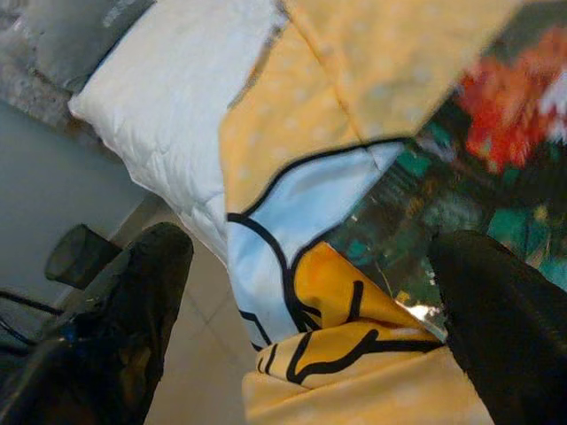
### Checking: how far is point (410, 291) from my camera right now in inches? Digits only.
6.6

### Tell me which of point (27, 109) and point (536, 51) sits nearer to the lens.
point (536, 51)

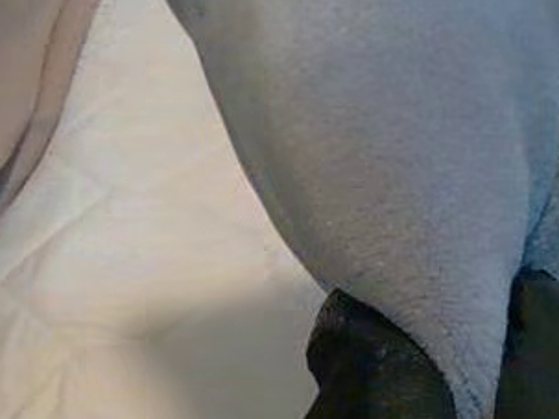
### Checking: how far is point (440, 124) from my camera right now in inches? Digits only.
3.4

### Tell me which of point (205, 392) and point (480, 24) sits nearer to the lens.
point (480, 24)

